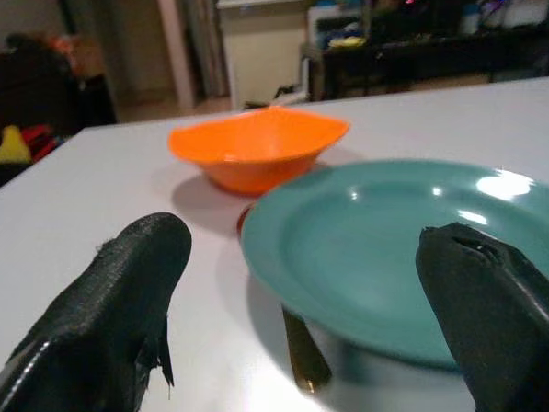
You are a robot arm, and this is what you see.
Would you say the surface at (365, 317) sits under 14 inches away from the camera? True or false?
true
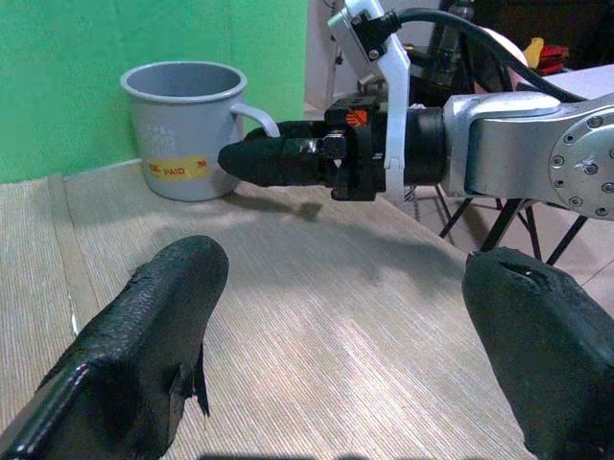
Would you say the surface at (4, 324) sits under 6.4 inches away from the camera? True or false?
false
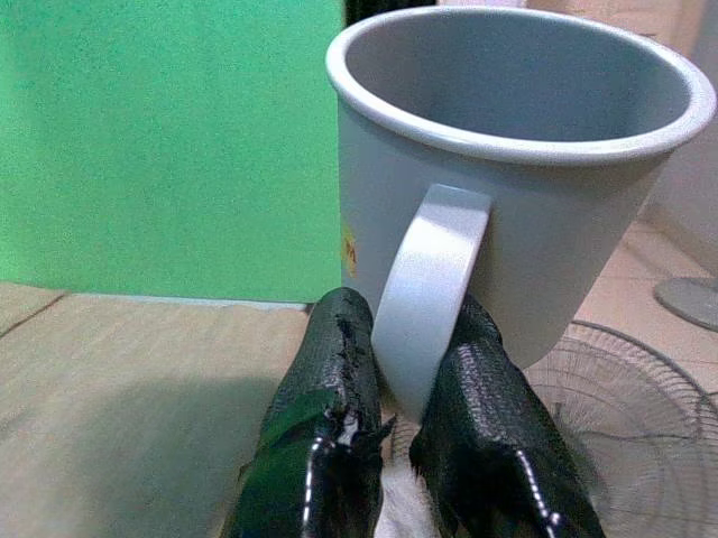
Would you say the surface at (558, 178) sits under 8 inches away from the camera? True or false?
true
